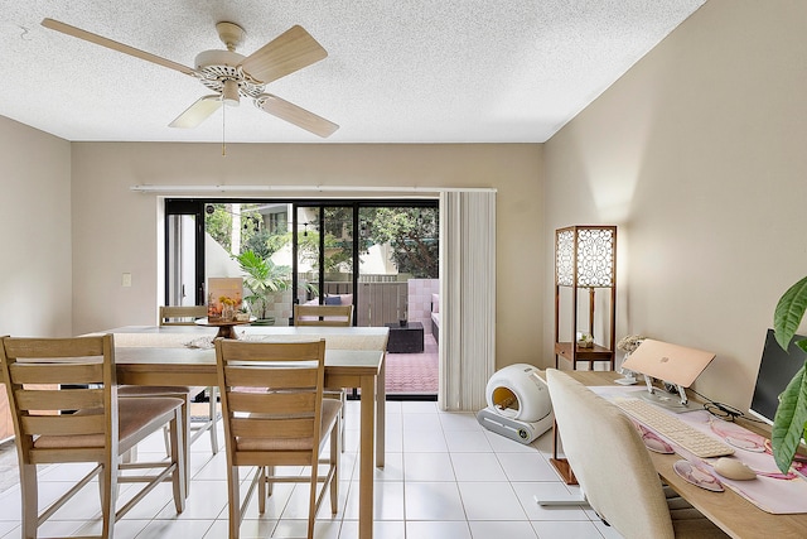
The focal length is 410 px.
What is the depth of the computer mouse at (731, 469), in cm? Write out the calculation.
Edge pixels: (712, 465), (756, 474)
Actual span ≈ 12.5 cm
Span in pixels = √((756 − 712)² + (474 − 465)²) = 45 px
Depth = focal length × actual span ÷ span in pixels = 410 × 12.5 ÷ 45 = 113.9 cm
